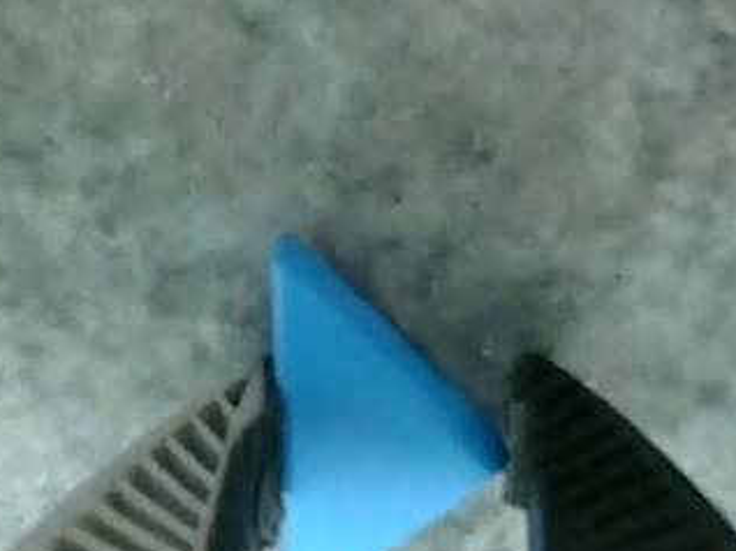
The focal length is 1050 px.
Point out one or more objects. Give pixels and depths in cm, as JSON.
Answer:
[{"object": "blue triangle", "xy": [362, 438], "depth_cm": 11.2}]

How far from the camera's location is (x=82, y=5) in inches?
3.86

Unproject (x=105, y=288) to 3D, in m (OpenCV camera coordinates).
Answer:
(-0.027, 0.001, 0.110)

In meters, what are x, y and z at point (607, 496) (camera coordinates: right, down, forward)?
(0.022, 0.021, 0.099)

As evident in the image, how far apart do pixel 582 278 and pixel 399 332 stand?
0.066 feet

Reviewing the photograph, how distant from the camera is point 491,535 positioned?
12.5 centimetres

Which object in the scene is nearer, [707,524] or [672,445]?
[707,524]

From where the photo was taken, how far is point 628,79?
0.319 ft

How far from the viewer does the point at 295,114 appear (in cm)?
10.2

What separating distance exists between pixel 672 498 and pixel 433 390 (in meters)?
0.026

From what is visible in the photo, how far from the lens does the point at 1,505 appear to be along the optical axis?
123 mm

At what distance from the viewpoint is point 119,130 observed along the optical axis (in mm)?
103

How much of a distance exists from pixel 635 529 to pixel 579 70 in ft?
0.138

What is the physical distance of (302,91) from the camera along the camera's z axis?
0.330 feet

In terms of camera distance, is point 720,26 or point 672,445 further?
point 672,445

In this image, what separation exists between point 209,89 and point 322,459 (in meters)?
0.041

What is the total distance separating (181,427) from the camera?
110 millimetres
